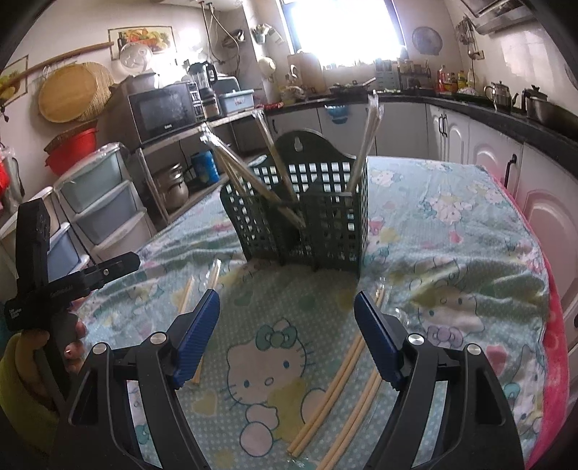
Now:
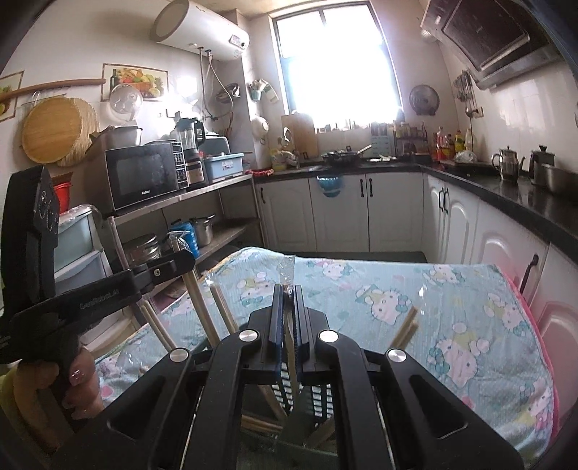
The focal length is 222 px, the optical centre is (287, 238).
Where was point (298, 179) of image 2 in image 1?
[307, 110]
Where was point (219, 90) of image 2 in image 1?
[224, 37]
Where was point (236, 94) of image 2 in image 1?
[241, 39]
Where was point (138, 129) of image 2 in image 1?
[155, 75]
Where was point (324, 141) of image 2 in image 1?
[331, 76]
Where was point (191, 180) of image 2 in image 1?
[208, 115]
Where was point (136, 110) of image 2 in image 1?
[147, 62]
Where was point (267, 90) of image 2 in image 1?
[271, 33]
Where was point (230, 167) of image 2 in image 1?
[242, 103]
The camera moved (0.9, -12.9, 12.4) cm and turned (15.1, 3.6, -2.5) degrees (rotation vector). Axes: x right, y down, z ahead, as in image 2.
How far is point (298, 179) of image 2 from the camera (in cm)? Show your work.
Match in image 1: (307, 110)
Lens distortion: too large to triangulate
Depth ≈ 157.4 cm
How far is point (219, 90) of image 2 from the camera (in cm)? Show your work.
Match in image 1: (224, 37)
Lens distortion: too large to triangulate
Depth ≈ 159.0 cm
